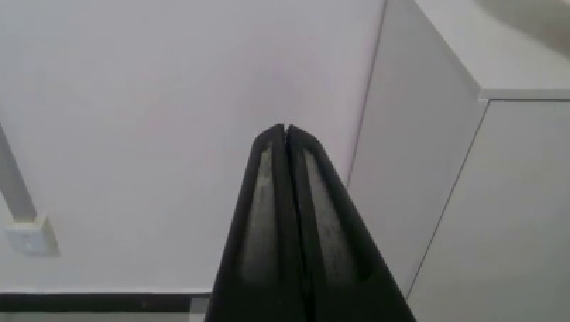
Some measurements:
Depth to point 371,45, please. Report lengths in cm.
around 71.3 centimeters
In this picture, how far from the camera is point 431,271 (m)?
around 0.584 meters
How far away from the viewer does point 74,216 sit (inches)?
around 34.0 inches
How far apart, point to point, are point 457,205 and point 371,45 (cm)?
around 30.9 centimeters
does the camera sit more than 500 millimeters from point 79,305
yep
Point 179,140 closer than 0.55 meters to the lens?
nope
